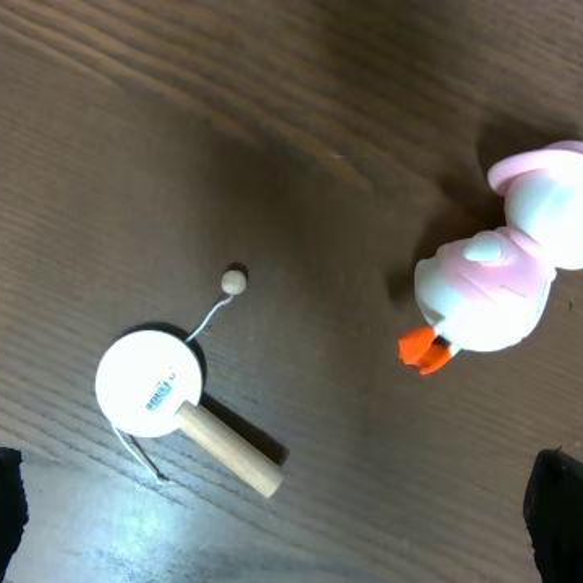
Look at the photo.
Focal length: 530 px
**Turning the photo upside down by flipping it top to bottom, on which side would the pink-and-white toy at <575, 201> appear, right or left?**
right

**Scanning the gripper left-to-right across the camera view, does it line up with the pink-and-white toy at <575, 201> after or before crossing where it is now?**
after

